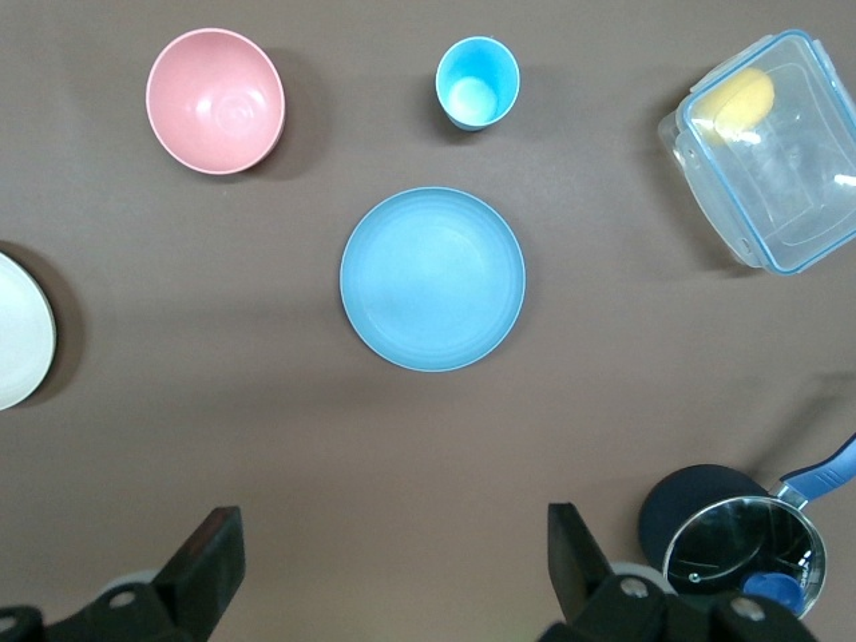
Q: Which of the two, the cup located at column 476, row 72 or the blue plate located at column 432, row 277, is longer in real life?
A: The blue plate.
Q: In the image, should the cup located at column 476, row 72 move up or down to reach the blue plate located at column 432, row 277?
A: Down.
